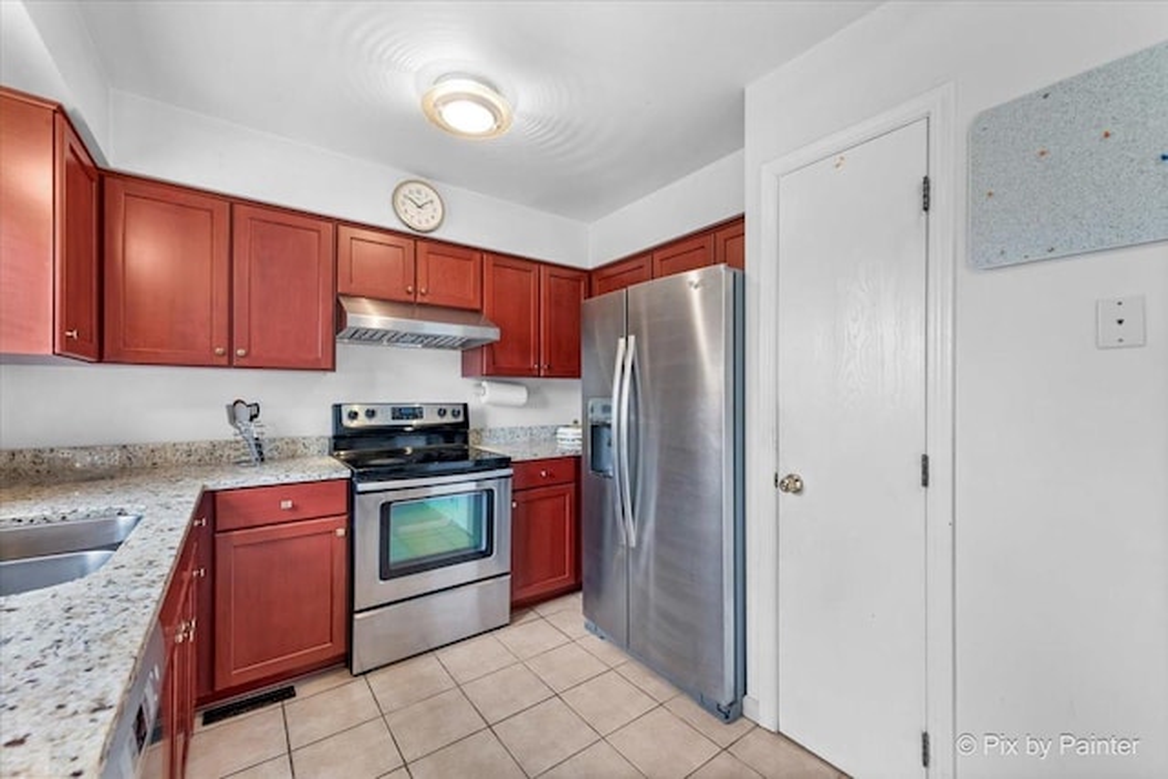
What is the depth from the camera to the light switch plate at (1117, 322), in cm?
111.2
